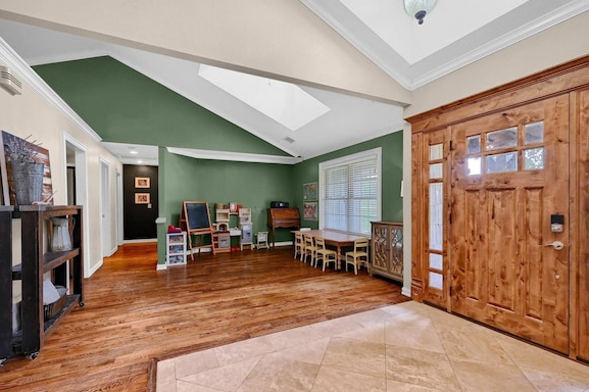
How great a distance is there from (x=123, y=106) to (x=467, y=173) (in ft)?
18.2

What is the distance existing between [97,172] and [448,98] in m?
5.72

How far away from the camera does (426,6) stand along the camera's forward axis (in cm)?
236

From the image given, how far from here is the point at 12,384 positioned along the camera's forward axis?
1.75 metres

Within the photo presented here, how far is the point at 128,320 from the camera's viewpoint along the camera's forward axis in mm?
2725

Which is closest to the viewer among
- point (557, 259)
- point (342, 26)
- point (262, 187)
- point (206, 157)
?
point (557, 259)

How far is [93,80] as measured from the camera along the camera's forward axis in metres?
4.55

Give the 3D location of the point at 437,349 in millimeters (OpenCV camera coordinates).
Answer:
(1177, 1272, 2124)

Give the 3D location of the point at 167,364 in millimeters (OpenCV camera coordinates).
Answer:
(-961, 1283, 1923)

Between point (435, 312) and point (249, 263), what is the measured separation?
138 inches

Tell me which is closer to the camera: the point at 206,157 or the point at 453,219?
the point at 453,219

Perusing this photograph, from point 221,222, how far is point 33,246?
4581mm

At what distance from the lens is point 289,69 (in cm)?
245

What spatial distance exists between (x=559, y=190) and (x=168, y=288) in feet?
14.7

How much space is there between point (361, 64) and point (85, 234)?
490 centimetres

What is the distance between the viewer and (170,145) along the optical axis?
17.4 ft

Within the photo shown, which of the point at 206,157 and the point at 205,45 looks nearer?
the point at 205,45

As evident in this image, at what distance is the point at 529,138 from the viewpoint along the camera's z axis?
7.37 feet

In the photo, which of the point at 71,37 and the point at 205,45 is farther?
the point at 71,37

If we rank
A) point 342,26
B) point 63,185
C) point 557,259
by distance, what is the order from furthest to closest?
point 63,185
point 342,26
point 557,259

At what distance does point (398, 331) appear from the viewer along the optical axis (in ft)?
7.93

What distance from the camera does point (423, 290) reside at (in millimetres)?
3100

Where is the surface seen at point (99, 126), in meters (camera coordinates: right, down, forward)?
(-3.49, -1.24, 4.67)
